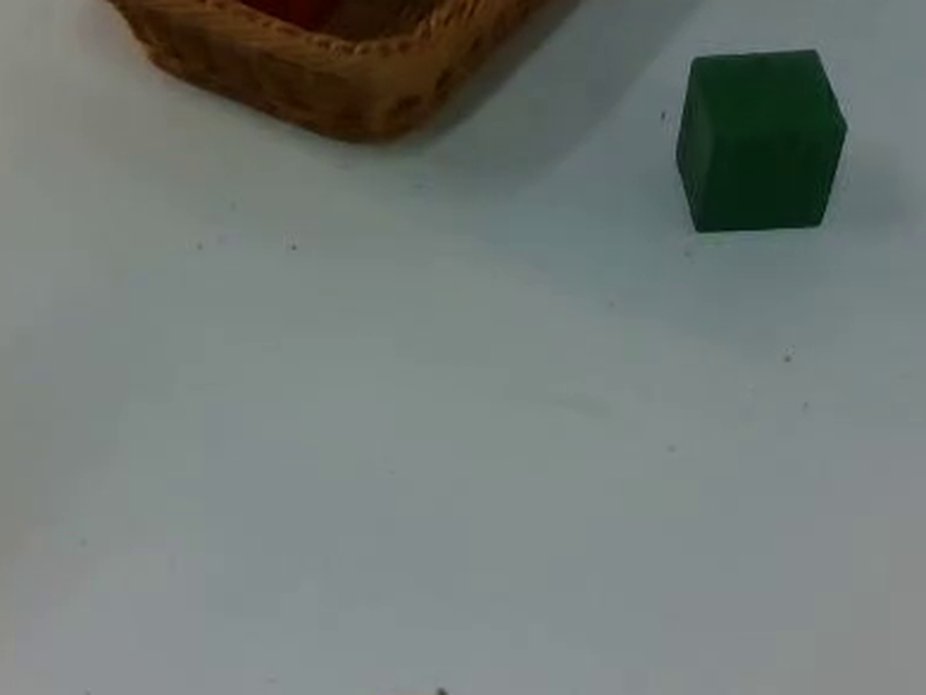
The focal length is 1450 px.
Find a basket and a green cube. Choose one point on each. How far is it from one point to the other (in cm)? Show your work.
Basket: pixel (365, 77), depth ≈ 56.2 cm
Green cube: pixel (762, 132), depth ≈ 53.9 cm
Gap in the image plane ≈ 14.9 cm
Depth gap = 56.2 - 53.9 = 2.3 cm
Distance = √(gap in the image plane² + depth gap²) = √(14.9² + 2.3²) = 15.1 cm
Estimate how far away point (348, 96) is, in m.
0.591
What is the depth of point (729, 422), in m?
0.511
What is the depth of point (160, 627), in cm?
46.4
